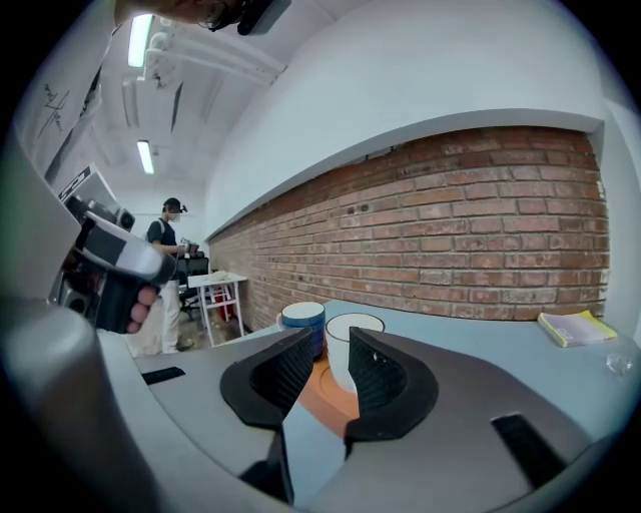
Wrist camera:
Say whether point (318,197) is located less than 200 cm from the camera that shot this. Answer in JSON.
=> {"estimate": true}
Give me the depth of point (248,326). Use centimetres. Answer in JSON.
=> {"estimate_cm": 168}
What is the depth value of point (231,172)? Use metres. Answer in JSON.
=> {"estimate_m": 1.53}
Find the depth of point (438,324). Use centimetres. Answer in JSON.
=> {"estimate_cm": 41}
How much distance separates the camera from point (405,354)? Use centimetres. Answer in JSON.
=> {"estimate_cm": 7}
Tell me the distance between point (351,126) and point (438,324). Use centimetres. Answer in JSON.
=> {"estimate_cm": 80}
